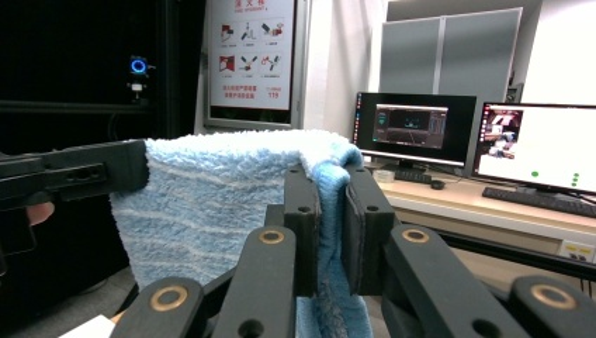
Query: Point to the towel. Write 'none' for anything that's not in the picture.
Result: column 211, row 204
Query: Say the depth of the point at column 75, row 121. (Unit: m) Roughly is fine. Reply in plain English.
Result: It's about 1.3 meters away.
